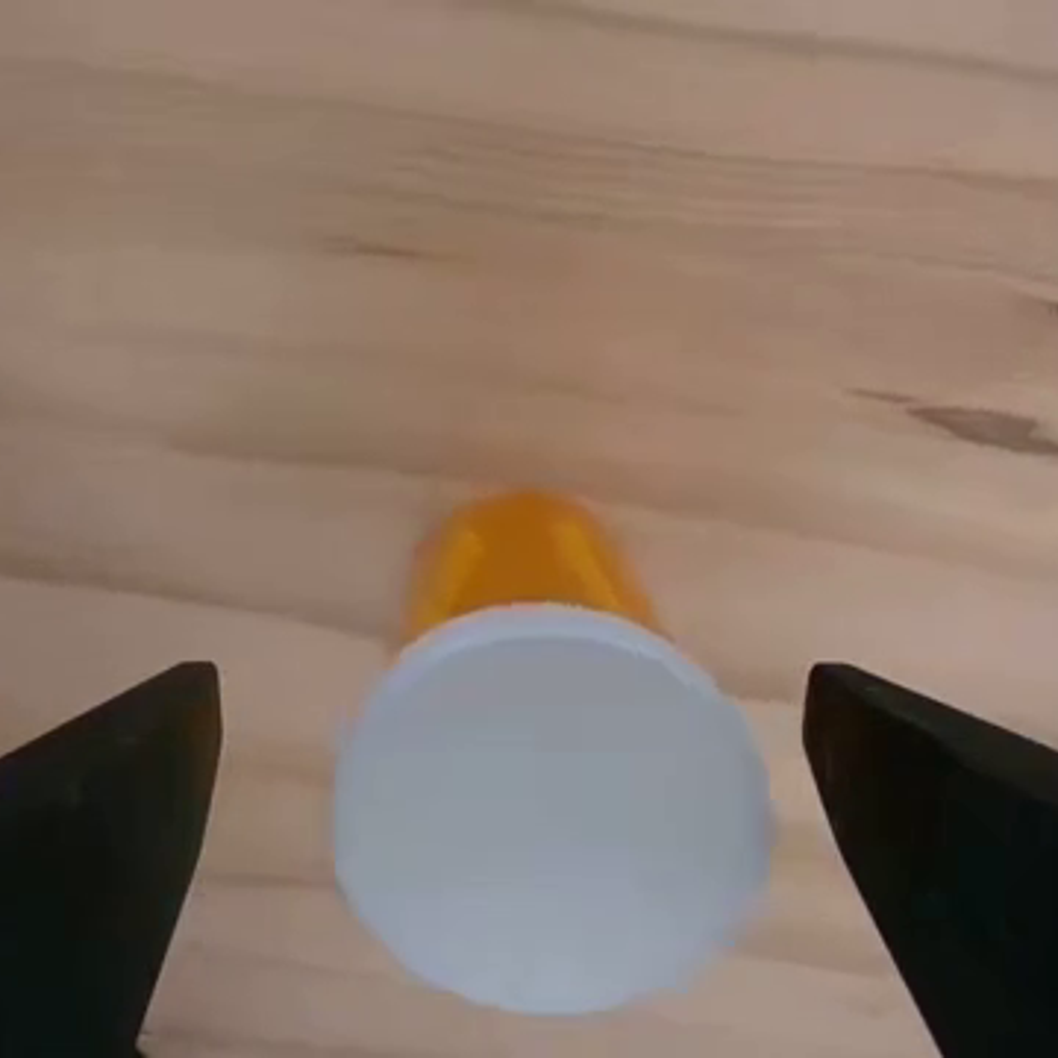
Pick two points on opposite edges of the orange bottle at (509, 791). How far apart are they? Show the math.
Physical size: about 4.2 cm
Endpoints: (354, 909), (688, 658)
Size in pixels = sqrt((688 - 354)^2 + (909 - 658)^2) = 418 px
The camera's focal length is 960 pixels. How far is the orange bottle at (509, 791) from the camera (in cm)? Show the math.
Distance = focal length * physical size / size in pixels = 960 * 4.2 / 418 = 9.6 cm
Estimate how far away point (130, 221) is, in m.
0.146
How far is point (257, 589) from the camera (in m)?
0.161
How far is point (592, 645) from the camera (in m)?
0.088
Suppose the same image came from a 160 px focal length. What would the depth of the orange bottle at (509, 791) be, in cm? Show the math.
Distance = focal length * physical size / size in pixels = 160 * 4.2 / 418 = 1.6 cm
